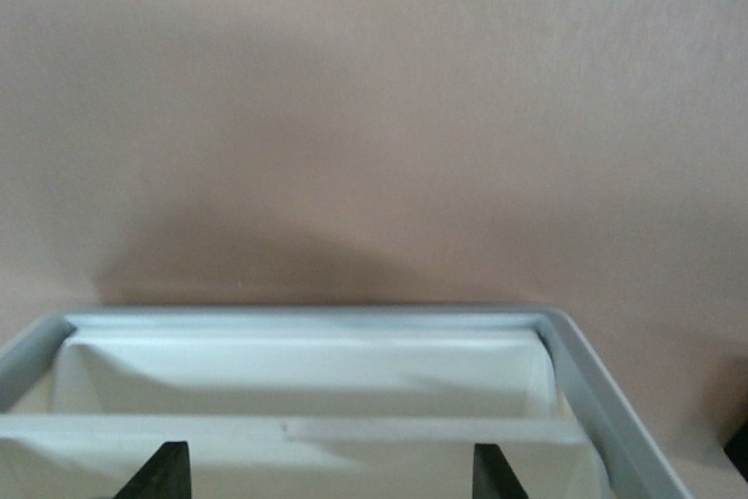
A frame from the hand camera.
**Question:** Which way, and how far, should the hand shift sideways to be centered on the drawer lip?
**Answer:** right by 10.2 cm

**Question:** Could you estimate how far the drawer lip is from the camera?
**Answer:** ~15.0 cm

